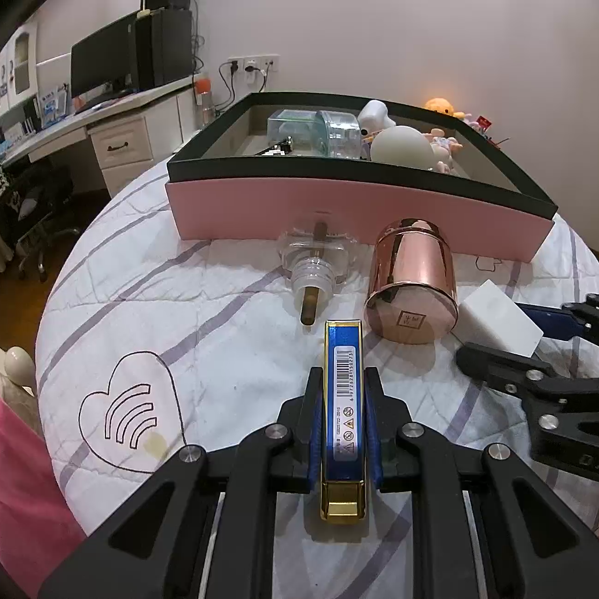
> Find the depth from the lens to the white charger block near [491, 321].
approximately 0.135 m
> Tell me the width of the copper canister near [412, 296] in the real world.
approximately 0.041 m
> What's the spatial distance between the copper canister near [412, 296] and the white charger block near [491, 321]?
approximately 0.051 m
